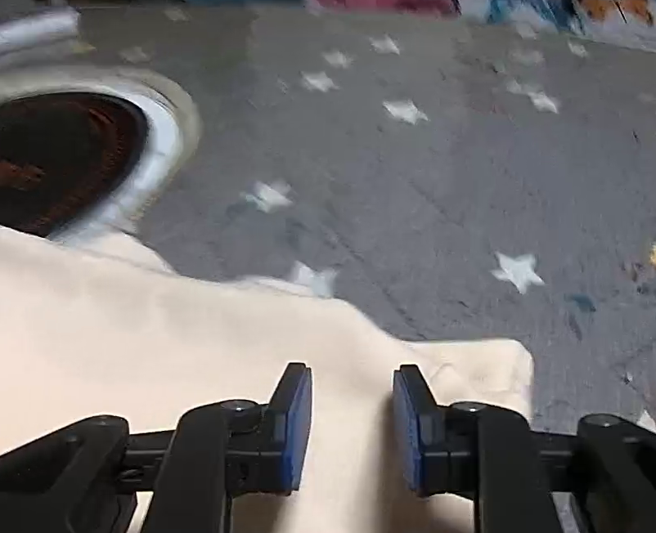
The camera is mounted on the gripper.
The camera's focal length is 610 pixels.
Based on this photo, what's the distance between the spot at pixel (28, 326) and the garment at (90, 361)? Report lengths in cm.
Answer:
roughly 3.3 centimeters
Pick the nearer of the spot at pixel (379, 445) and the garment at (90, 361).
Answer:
the spot at pixel (379, 445)
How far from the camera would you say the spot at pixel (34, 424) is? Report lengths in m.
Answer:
roughly 0.169 meters
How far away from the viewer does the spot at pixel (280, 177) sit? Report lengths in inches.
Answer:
roughly 12.2 inches
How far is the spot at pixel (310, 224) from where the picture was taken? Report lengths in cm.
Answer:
roughly 27.7 centimeters
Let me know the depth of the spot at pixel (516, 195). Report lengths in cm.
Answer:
roughly 29.2 centimeters
